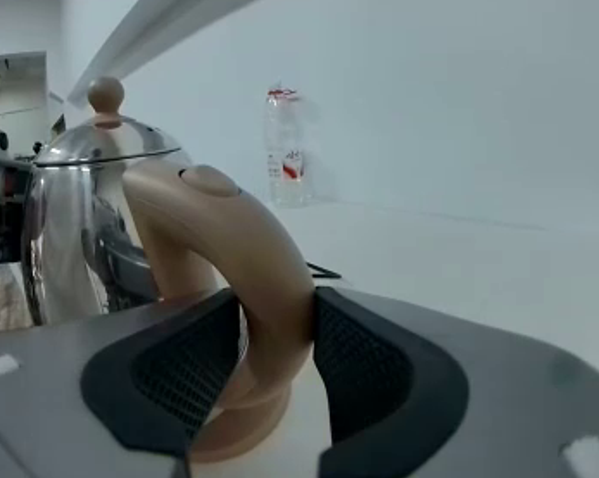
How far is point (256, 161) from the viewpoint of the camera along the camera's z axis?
72.9cm

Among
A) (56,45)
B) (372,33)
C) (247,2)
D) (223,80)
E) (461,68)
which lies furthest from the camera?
(56,45)

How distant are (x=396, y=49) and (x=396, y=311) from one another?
0.493 m

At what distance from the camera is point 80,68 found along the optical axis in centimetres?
119.0

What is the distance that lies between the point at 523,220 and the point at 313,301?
49.5 cm

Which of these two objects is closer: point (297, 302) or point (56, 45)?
point (297, 302)

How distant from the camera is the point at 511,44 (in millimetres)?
276

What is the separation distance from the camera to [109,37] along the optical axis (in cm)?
77.9

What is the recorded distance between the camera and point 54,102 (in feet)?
7.355

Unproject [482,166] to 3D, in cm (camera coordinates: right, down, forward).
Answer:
(33.0, -11.1, 40.5)

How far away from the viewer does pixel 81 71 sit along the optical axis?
117.1 centimetres

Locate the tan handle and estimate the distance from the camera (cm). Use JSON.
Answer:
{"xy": [247, 304], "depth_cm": 10.6}

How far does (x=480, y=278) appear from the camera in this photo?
340mm

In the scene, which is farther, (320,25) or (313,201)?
(313,201)

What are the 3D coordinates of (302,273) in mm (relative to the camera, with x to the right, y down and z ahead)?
(1, 14, 110)

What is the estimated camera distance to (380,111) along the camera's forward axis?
0.463m

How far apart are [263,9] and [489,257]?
0.725m

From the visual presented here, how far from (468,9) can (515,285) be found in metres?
0.434
